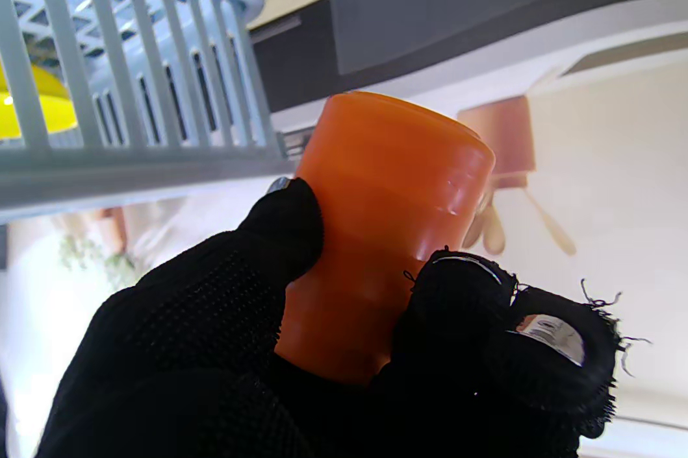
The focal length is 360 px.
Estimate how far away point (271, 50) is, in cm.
50.2
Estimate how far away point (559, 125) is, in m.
0.333
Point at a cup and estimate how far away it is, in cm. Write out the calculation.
Location: (388, 215)
Edges: (308, 370), (422, 107)
Size in the image = √((422 − 308)² + (370 − 107)²) = 287 px
Real size ≈ 8.9 cm
Depth = focal length × real size / size in the image = 360 × 8.9 / 287 = 11.2 cm
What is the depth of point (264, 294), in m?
0.082
